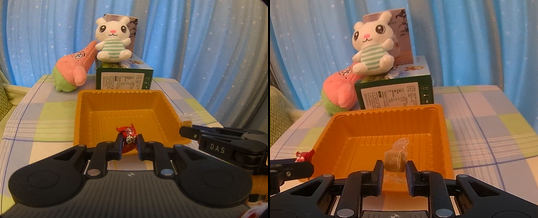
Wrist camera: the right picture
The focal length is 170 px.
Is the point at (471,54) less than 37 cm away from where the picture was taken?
no
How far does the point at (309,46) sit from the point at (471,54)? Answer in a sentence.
The distance of the point at (471,54) from the point at (309,46) is about 95.4 cm.
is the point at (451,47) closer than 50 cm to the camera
no
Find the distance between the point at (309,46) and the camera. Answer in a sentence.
Seen from the camera, the point at (309,46) lies at a depth of 92.7 cm.
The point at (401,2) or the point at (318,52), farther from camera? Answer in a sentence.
Of the point at (401,2) and the point at (318,52), the camera is farther from the point at (318,52).
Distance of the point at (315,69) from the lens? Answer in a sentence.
The z-distance from the camera to the point at (315,69) is 101.6 cm.
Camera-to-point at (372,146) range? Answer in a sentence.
The z-distance from the camera to the point at (372,146) is 39.2 cm.
